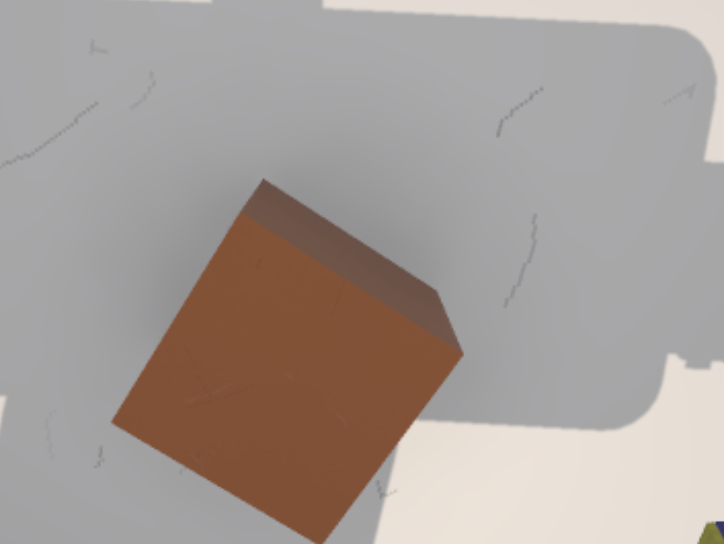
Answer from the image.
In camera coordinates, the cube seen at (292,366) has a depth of 14.5 cm.
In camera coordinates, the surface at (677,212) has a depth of 18.6 cm.
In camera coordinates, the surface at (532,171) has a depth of 18.3 cm.
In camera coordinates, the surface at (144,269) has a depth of 18.5 cm.
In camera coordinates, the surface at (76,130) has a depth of 17.9 cm.
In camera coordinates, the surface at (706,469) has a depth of 19.9 cm.
